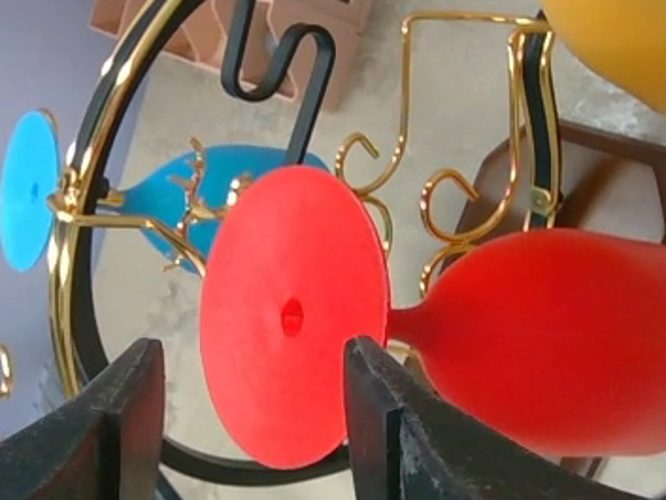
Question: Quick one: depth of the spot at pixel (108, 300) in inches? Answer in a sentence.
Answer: The spot at pixel (108, 300) is at a depth of 33.5 in.

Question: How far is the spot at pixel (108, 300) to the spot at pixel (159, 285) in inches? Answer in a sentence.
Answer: The spot at pixel (108, 300) and the spot at pixel (159, 285) are 4.6 in apart.

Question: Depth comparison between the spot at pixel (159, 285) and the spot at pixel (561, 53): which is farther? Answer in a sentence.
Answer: Depth comparison of the spot at pixel (159, 285) and the spot at pixel (561, 53): the farther is the spot at pixel (159, 285).

